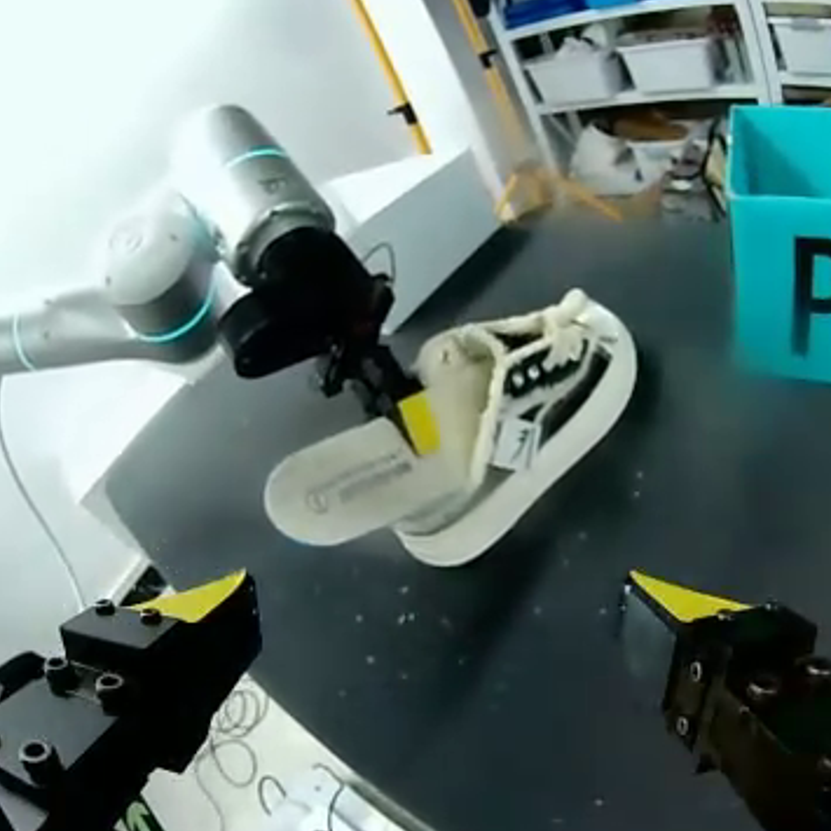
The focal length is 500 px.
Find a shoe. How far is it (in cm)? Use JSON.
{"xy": [530, 392], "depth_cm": 32.9}
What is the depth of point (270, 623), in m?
0.36
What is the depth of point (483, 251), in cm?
69.4
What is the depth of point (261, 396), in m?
0.64
